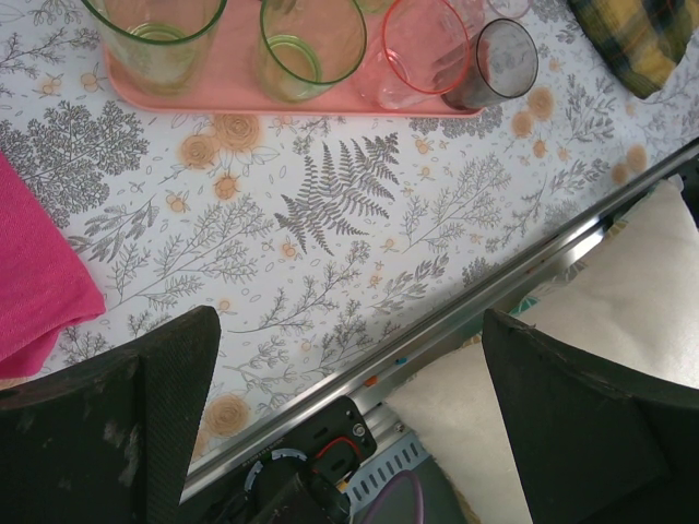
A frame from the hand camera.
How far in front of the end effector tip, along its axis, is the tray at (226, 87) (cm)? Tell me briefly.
The tray: 28.3 cm.
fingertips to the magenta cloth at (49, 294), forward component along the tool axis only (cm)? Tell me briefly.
10.3 cm from the fingertips.
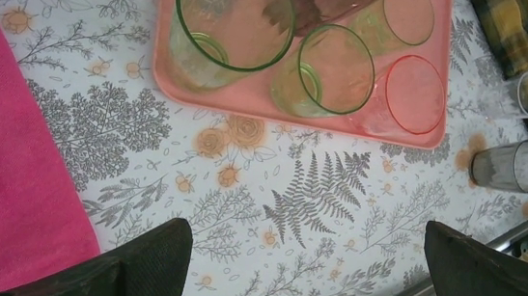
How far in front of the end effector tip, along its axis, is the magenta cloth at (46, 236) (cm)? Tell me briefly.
The magenta cloth: 7.3 cm.
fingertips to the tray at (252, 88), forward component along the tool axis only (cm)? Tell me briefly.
25.2 cm from the fingertips.
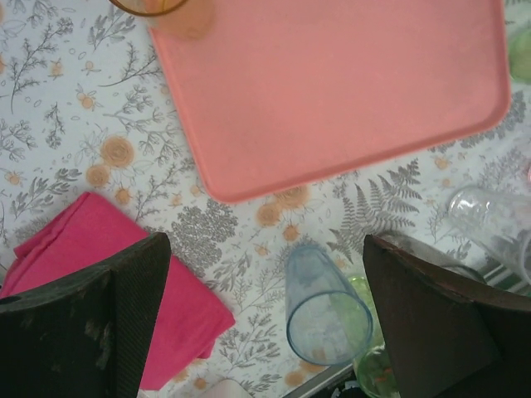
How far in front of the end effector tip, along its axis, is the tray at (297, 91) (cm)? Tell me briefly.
The tray: 26.2 cm.
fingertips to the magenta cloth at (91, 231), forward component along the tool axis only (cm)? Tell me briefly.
13.8 cm from the fingertips.
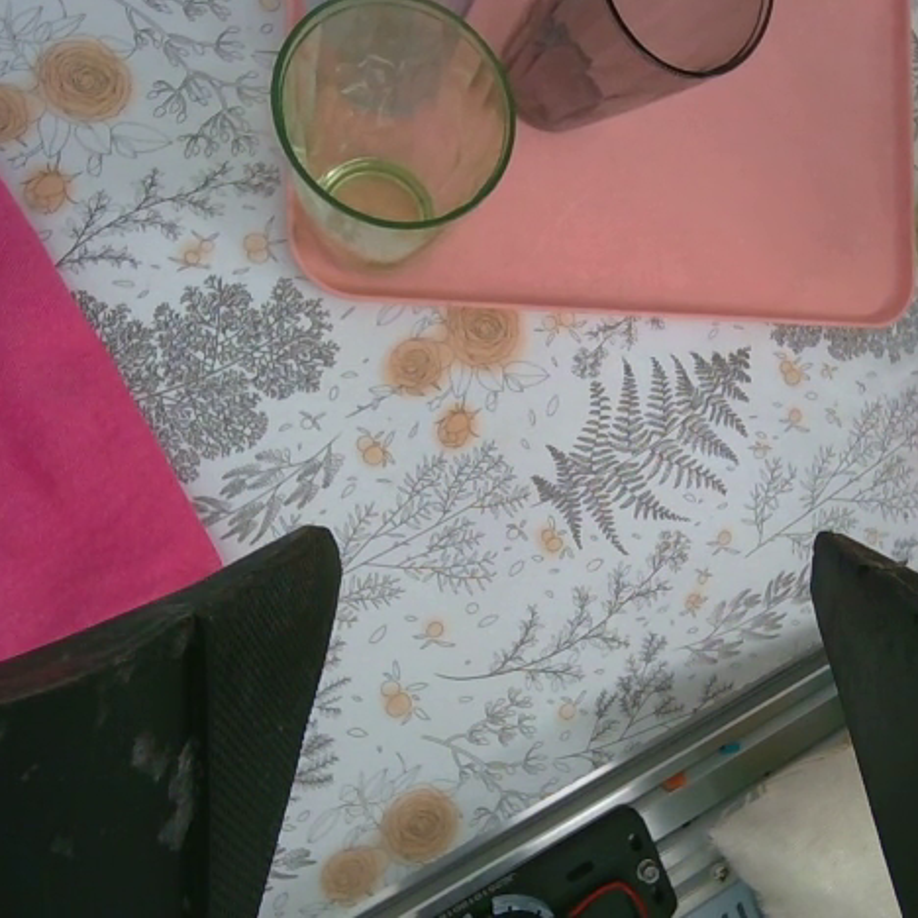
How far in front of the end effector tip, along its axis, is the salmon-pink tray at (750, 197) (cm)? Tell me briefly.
The salmon-pink tray: 33.7 cm.
